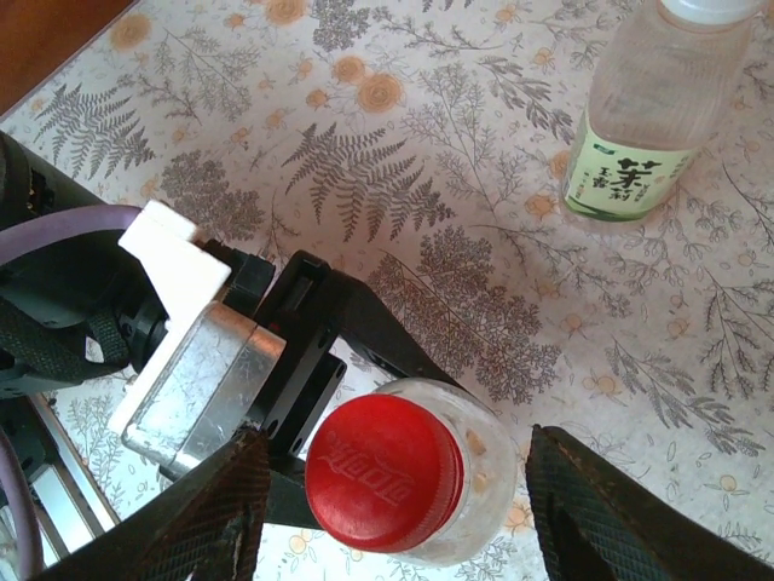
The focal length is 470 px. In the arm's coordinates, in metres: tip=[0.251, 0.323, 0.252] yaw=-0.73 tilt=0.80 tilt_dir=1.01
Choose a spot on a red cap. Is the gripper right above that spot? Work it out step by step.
Red cap: pixel (385, 473)
Spot straight below the gripper: (398, 452)
Error right in the picture: about -0.002 m
Error up in the picture: about -0.003 m
Picture right, in the arm's axes = (cos(yaw), sin(yaw)) = (cos(-0.73), sin(-0.73)) = (0.745, -0.667)
Picture up, in the arm's axes = (-sin(yaw), cos(yaw)) = (0.667, 0.745)
Move = error right * picture right + error up * picture up = -0.002 * (0.745, -0.667) + (-0.003) * (0.667, 0.745) = (-0.003, -0.001) m
Goal = tip + move = (0.251, 0.323) + (-0.003, -0.001) = (0.248, 0.322) m
Distance to move = sqrt((-0.003)^2 + (-0.001)^2) = 0.003 m
Lined up (within 0.02 m)? 0.003 < 0.02, so yes
